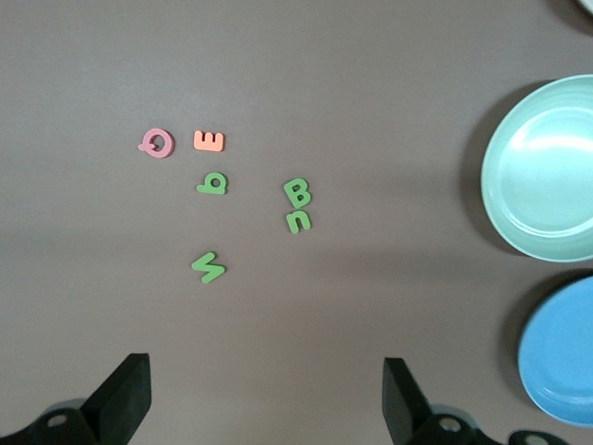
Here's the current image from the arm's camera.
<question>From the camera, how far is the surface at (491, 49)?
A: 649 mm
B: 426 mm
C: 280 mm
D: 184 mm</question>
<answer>B</answer>
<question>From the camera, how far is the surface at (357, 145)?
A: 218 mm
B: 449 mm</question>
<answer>B</answer>
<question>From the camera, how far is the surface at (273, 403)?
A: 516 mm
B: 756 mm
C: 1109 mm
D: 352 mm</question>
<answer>A</answer>
